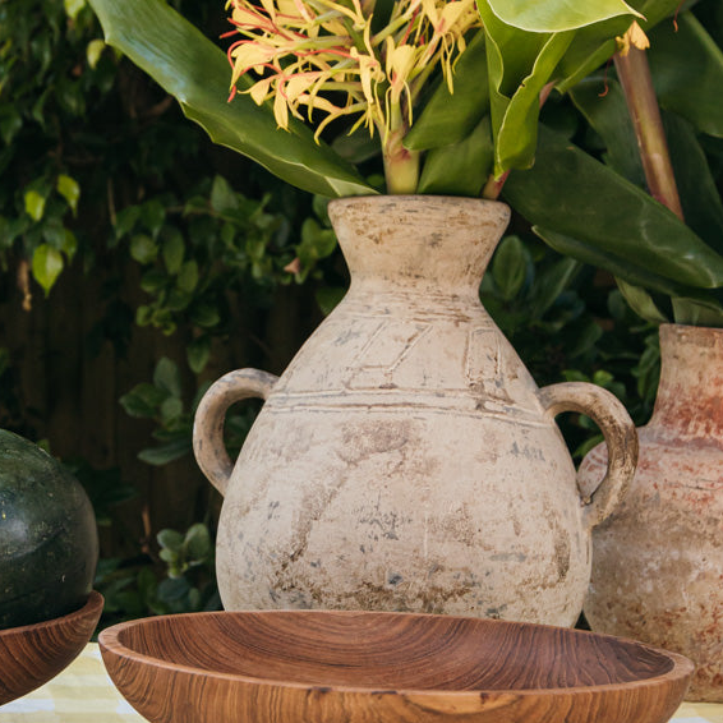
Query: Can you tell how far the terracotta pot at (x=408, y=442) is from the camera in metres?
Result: It's about 1.11 m away.
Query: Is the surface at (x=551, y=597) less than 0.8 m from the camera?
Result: nope
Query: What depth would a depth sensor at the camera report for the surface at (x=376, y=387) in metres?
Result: Its depth is about 1.14 m.
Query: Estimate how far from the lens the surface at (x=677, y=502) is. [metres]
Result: The surface at (x=677, y=502) sits about 1.25 m away.
